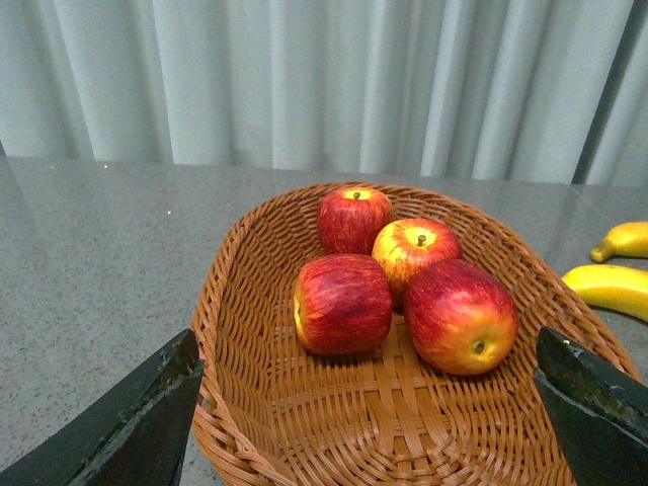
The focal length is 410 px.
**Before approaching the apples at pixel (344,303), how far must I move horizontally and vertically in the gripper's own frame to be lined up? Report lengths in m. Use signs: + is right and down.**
(0.004, 0.084)

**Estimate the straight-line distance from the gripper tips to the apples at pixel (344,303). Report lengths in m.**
0.148

